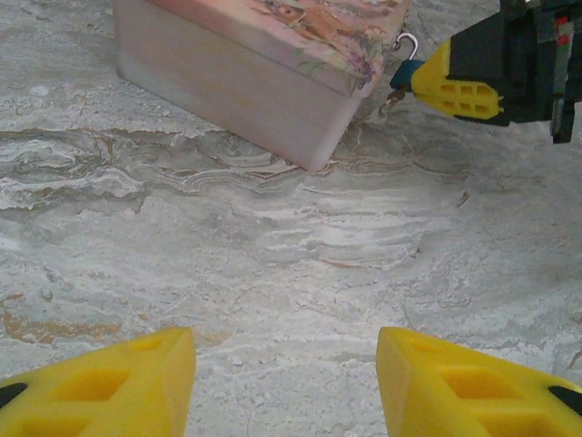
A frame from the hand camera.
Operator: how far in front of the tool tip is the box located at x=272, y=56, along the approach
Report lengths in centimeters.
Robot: 16.6
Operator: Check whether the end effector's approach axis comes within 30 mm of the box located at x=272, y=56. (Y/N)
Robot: N
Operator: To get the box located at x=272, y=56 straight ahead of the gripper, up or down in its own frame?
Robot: up
